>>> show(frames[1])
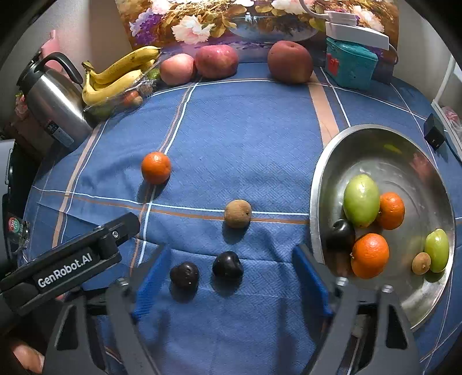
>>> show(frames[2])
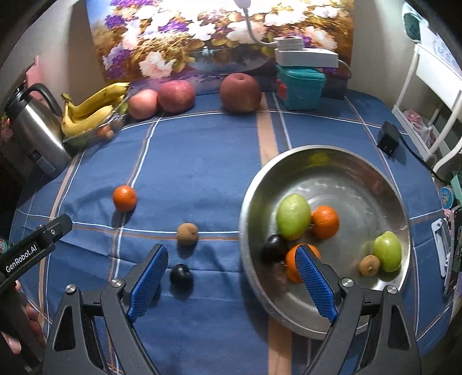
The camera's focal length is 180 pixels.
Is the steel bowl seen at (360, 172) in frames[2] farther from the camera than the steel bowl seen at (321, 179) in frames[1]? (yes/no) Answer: yes
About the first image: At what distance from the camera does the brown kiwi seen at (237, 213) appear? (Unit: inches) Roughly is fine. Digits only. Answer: 6
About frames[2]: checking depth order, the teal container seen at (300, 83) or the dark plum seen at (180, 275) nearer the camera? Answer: dark plum
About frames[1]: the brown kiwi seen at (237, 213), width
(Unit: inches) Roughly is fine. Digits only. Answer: 1
